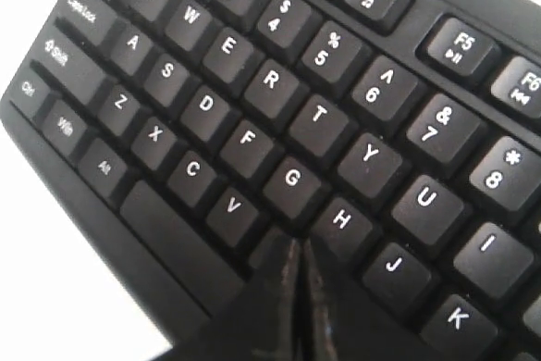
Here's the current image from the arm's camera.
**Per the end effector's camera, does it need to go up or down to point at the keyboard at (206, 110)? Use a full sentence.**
The gripper, to aim squarely at the keyboard, must move in the image up.

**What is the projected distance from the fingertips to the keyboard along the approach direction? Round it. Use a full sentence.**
Ignoring sideways offset, the keyboard is ahead of the fingertips along the gripper's pointing direction by 4 cm.

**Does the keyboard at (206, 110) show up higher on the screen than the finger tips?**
Yes.

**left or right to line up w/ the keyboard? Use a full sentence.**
The keyboard lies to the gripper's left.

